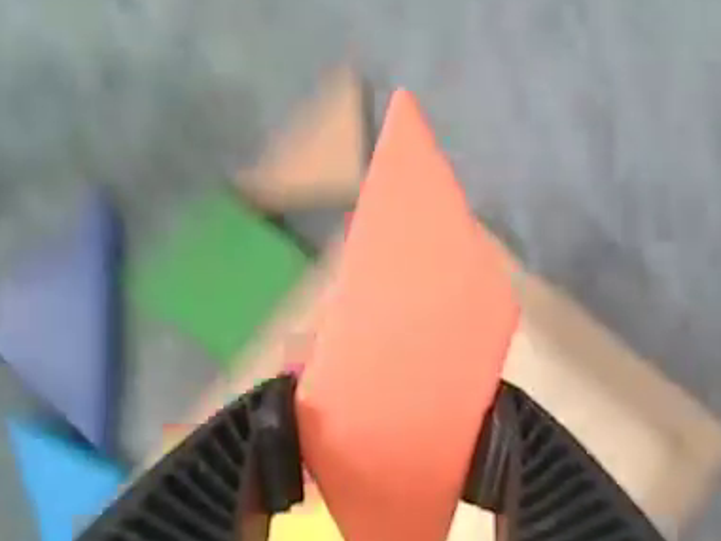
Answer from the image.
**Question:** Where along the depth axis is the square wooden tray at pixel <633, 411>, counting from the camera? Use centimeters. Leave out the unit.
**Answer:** 24.3

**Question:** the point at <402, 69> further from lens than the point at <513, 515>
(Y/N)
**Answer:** Y

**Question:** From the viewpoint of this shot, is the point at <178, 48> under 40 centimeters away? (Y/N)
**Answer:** Y

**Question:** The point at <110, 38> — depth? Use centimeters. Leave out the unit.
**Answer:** 22.9

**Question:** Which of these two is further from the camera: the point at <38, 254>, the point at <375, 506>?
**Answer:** point at <38, 254>

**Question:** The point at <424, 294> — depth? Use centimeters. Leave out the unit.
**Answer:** 12.1

